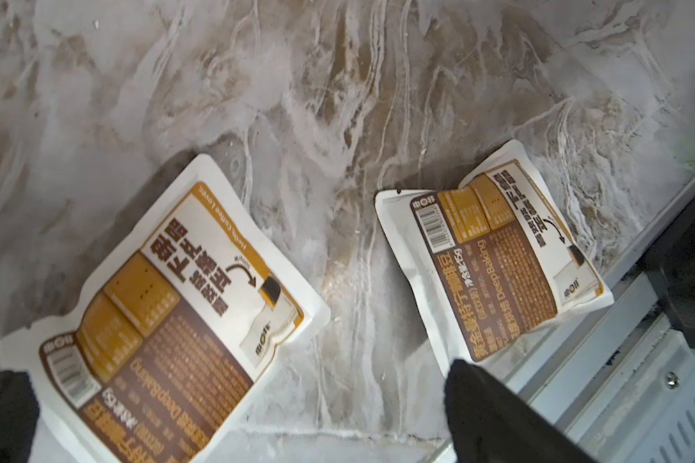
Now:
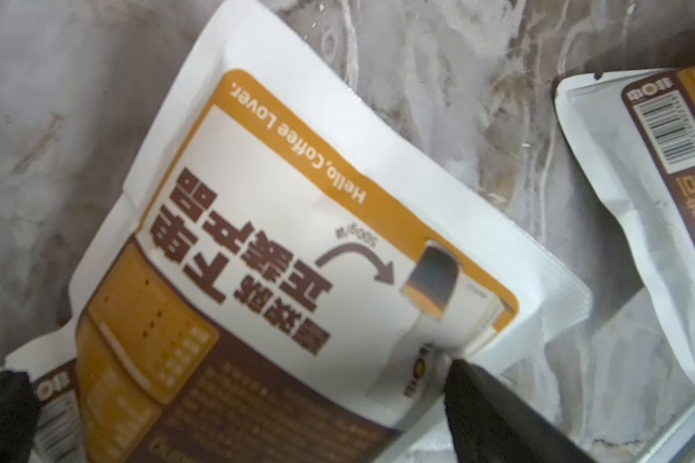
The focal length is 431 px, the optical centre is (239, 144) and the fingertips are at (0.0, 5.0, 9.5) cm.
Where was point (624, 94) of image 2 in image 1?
[411, 204]
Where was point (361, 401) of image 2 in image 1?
[237, 349]
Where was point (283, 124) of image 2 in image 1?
[217, 207]
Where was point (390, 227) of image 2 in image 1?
[255, 263]
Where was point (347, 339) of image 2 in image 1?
[234, 311]
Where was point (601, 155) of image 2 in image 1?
[401, 240]
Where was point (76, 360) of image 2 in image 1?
[80, 329]
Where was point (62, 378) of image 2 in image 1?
[67, 338]
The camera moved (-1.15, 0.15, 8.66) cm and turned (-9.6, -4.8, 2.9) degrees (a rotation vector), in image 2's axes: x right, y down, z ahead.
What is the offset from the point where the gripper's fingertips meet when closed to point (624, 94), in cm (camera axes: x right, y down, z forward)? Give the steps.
Match in image 1: (411, 204)
Lens distortion: small
Corrected for the turn = (411, 204) rotated by (9.6, 4.8, -2.9) degrees = (454, 122)
Parallax in x = 454 - 624 = -170 px
Pixels from centre = 454 - 239 = 215 px
Depth = (focal length * move right - pixels from centre * move ahead) / parallax = (431 * (-1.15) - 215 * 8.66) / (-170) = (-495.65 - 1861.9) / (-170) = -2357.55 / (-170) = 13.9 cm
Right of the camera = (x - centre x) * depth / focal length = (624 - 239) * 13.9 / 431 = 12.4 cm
Down from the camera = (y - centre y) * depth / focal length = (94 - 144) * 13.9 / 431 = -1.6 cm
Offset = (right, down, depth) - fingertips = (12.4, -1.6, 13.9) - (0.0, 5.0, 9.5) = (12.4, -6.6, 4.4) cm
Between the fingers? no
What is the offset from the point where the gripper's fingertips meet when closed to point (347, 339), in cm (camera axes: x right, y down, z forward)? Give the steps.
Match in image 1: (234, 311)
Lens distortion: small, but non-square pixels can throw off triangulation
Depth ~ 8.7 cm
Right of the camera ~ 2.2 cm
Down from the camera ~ 3.7 cm
Offset = (right, down, depth) - fingertips = (2.2, 3.7, 8.7) - (0.0, 5.0, 9.5) = (2.2, -1.3, -0.8) cm
Between the fingers? maybe
